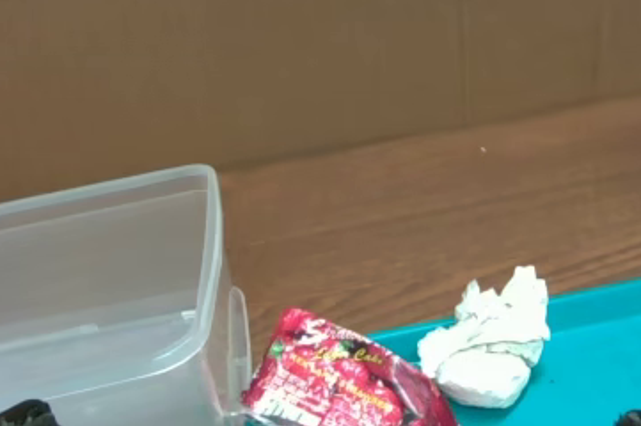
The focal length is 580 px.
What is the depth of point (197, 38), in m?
0.560
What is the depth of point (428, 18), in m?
0.569
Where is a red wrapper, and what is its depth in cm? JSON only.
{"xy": [363, 414], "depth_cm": 28.0}
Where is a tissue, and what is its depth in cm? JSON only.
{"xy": [489, 343], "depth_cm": 29.0}
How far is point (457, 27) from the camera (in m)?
0.577
